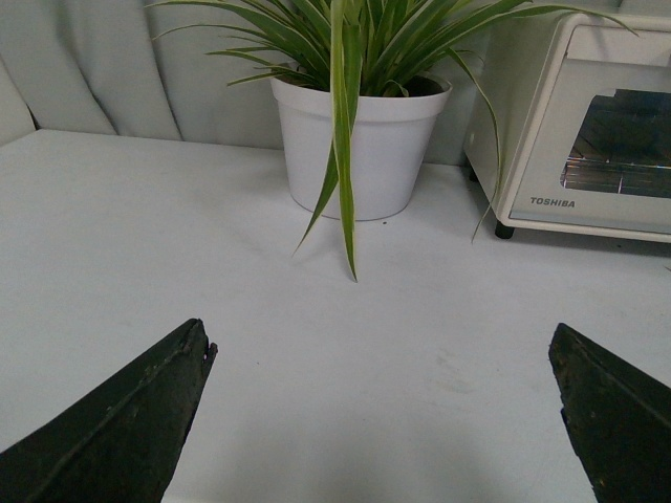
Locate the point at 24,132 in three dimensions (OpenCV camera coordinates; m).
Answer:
(-0.455, -0.184, 0.606)

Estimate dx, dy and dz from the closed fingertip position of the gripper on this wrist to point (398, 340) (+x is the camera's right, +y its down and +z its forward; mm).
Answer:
(37, 38, 201)

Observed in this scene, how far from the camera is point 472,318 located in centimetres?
32.8

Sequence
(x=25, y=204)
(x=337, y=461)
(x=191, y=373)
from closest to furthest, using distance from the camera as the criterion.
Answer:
(x=191, y=373) → (x=337, y=461) → (x=25, y=204)

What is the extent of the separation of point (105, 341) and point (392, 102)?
0.29 metres

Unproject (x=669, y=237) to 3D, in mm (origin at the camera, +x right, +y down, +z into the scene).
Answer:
(310, -19, 385)

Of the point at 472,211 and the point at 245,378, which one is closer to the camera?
the point at 245,378

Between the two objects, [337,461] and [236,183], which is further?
[236,183]

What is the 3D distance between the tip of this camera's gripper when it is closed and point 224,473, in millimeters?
157

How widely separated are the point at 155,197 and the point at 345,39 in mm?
280

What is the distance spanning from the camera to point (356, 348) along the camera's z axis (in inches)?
11.54

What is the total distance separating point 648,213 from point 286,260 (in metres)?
0.33

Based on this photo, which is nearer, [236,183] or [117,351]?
[117,351]

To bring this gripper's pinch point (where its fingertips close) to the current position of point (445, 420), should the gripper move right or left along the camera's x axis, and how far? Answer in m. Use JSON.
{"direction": "right", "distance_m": 0.056}

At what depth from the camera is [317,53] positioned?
0.36 m

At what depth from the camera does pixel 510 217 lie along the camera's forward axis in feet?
1.29

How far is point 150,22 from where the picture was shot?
1.670 feet

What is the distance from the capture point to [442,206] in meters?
0.49

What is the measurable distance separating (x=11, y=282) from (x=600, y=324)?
47.5cm

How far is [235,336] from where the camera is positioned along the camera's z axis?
296mm

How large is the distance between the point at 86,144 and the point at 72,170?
0.10 metres

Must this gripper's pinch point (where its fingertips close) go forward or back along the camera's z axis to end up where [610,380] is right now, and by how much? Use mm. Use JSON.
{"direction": "back", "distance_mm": 24}

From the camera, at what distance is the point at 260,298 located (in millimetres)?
334

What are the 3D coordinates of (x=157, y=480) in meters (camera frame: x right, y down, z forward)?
(-0.034, 0.043, 0.079)

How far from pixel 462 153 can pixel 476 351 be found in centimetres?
35.3

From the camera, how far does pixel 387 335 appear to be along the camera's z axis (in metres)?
0.30

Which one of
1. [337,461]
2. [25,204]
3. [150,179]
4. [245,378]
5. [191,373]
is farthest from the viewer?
[150,179]
